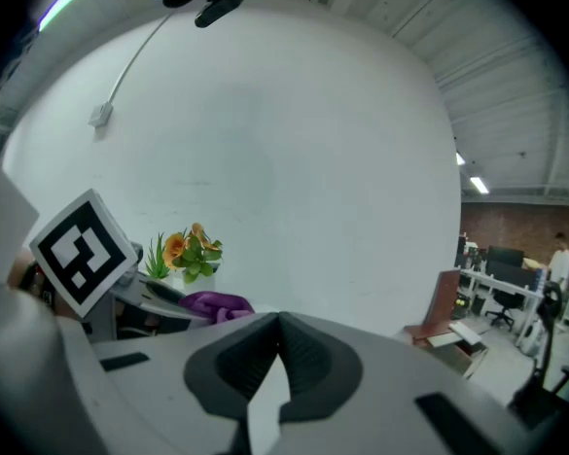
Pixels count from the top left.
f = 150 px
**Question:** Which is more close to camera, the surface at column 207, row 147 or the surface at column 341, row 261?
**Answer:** surface at column 207, row 147

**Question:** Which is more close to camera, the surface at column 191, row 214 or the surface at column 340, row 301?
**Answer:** surface at column 191, row 214

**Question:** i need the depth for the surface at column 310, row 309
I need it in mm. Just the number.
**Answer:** 452

